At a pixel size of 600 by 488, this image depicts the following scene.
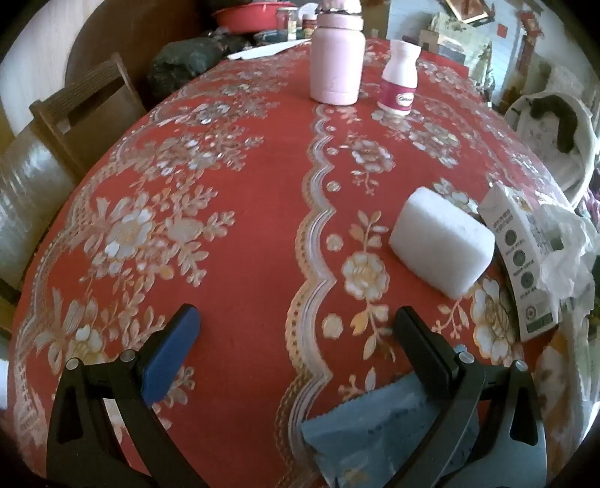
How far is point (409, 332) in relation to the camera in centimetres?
8.9

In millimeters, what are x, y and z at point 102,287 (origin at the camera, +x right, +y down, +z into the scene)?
(-136, 29, 118)

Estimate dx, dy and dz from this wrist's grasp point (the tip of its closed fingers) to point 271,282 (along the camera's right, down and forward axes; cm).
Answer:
(-1.3, -1.6, -0.9)

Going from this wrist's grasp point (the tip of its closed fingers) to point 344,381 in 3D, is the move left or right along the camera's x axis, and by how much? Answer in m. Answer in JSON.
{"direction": "right", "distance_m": 0.023}

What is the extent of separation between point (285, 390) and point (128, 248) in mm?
139

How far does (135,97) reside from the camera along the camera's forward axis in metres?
0.51

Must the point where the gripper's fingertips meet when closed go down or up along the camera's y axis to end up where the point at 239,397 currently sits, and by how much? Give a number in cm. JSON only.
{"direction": "down", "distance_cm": 3.6}

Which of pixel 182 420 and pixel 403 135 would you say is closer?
pixel 182 420

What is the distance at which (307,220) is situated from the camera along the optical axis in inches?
5.61

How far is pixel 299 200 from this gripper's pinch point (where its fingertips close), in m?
0.07

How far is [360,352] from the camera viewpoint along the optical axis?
0.10 meters

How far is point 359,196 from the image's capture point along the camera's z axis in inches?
6.02

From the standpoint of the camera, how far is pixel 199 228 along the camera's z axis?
0.14 metres

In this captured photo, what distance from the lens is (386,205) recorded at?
0.15 meters

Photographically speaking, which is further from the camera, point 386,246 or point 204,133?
point 204,133

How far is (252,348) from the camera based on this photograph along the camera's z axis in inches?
4.03

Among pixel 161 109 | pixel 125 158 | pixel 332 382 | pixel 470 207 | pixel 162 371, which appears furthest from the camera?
pixel 161 109

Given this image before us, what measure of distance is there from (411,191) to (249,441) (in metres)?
0.19

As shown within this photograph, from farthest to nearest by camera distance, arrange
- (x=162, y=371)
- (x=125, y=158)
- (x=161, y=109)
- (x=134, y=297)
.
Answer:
(x=161, y=109)
(x=125, y=158)
(x=134, y=297)
(x=162, y=371)

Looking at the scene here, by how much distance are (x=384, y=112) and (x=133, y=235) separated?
0.29m

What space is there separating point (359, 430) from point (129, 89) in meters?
0.92

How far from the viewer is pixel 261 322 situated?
109 millimetres

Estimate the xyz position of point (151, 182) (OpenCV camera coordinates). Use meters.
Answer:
(-0.129, -0.056, 0.171)

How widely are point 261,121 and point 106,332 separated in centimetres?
23.3

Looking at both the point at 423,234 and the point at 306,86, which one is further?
the point at 306,86

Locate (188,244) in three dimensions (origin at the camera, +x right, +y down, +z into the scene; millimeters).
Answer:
(-68, -1, 135)
